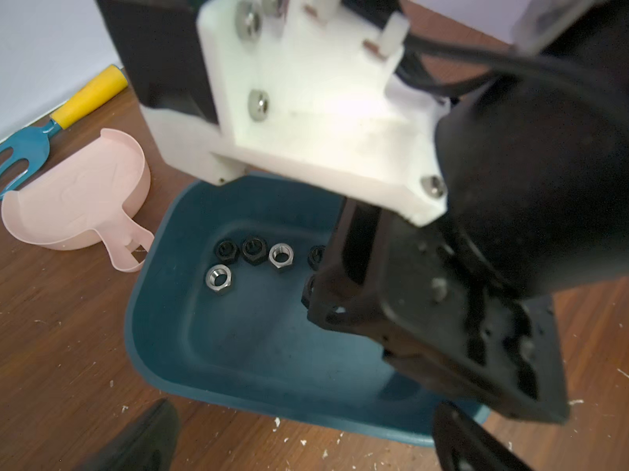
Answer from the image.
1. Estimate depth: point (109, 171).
I'd estimate 29.9 cm.
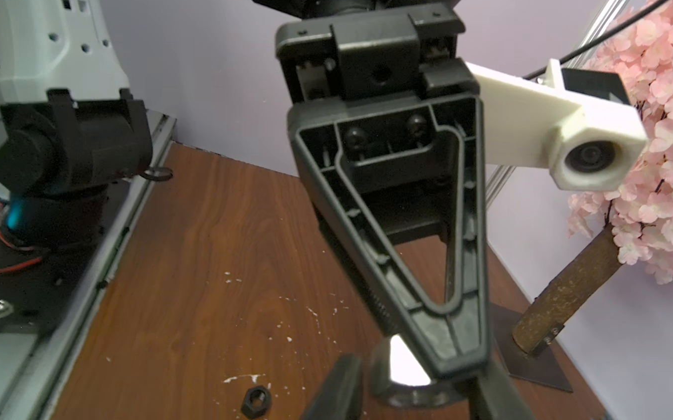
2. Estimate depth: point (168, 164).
I'd estimate 61.6 cm.
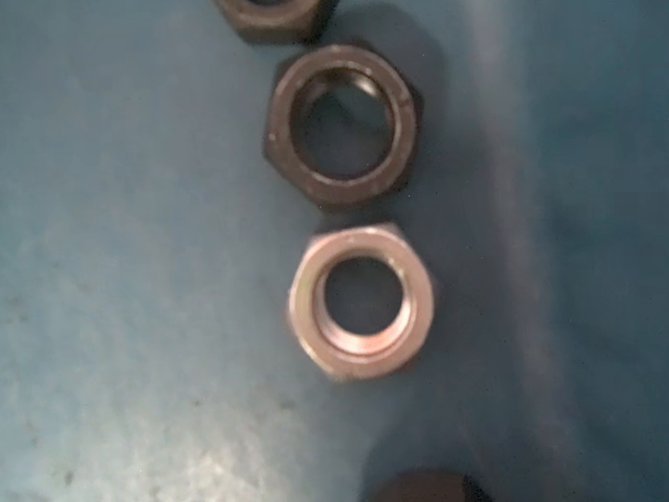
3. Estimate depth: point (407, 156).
I'd estimate 8.7 cm.
